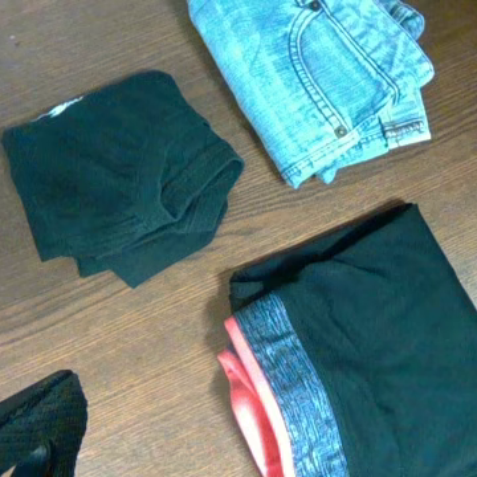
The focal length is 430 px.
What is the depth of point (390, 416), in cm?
31.5
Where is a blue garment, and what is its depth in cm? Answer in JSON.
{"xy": [325, 65], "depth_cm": 35.0}
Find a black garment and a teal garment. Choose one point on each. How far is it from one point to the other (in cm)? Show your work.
Black garment: at (387, 323), depth ≈ 33.5 cm
Teal garment: at (125, 166), depth ≈ 33.6 cm
Gap in the image plane ≈ 23.9 cm
Depth gap = 33.6 − 33.5 = 0.1 cm
Total distance = √(gap in the image plane² + depth gap²) = √(23.9² + 0.1²) = 23.9 cm
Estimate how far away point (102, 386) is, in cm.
33.8
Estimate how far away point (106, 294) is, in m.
0.351
